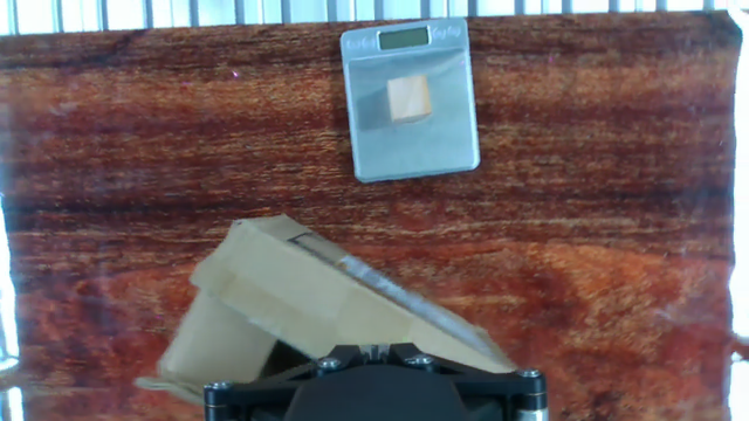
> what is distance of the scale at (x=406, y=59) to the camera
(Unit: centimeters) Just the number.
44.2
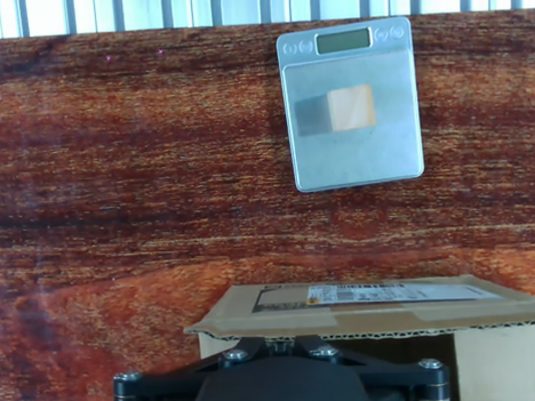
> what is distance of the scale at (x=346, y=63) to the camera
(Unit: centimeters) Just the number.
41.1
